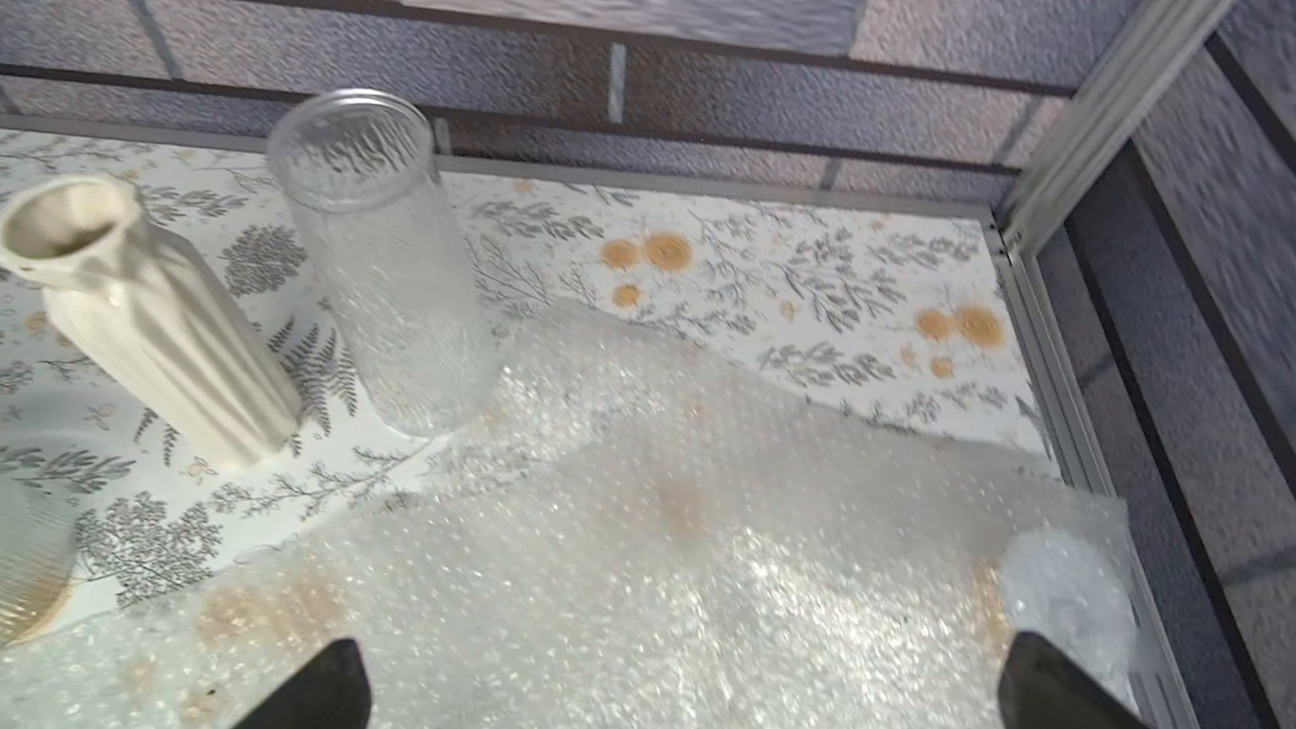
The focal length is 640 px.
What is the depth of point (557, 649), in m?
0.362
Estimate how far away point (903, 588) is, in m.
0.367
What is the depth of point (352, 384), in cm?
43.5
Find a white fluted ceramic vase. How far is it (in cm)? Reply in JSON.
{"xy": [149, 325], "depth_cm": 28.9}
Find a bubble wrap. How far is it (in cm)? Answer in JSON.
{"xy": [645, 671], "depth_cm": 36.3}
